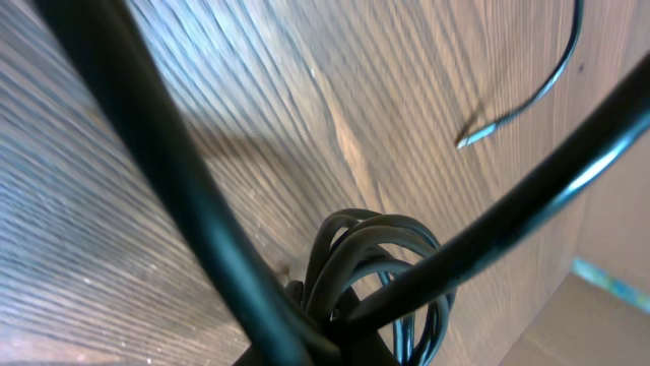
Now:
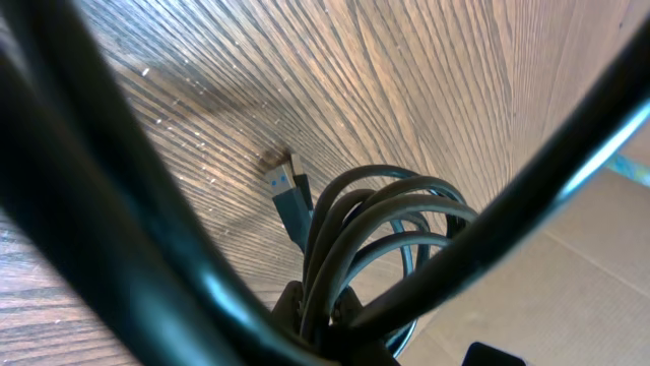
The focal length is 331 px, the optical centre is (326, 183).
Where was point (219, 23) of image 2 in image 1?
[285, 200]
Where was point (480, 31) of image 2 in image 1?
[473, 185]
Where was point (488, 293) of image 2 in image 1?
out of view
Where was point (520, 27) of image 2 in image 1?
[506, 180]
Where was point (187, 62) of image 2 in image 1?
[259, 225]
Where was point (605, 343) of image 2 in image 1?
out of view
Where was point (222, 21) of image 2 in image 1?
[287, 199]
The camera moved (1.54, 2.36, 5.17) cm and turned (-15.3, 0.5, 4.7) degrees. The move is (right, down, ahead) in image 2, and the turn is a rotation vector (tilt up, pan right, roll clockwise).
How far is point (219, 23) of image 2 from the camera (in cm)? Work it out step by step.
Same point in image 1: (285, 200)
Lens distortion: small
Corrected for the turn = (285, 200) rotated by (15.3, -0.5, -4.7) degrees = (279, 114)
Disparity in y = 114 - 23 = 91 px
Pixels from centre = 114 - 183 = -69 px
Depth = (focal length · move down - pixels from centre · move ahead) / disparity = (331 · 2.36 - (-69) · 5.17) / 91 = (781.16 - (-356.73)) / 91 = 1137.89 / 91 = 12.5 cm
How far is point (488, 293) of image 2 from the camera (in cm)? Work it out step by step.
Same point in image 1: out of view, so can't triangulate
Depth ≈ 82.0 cm
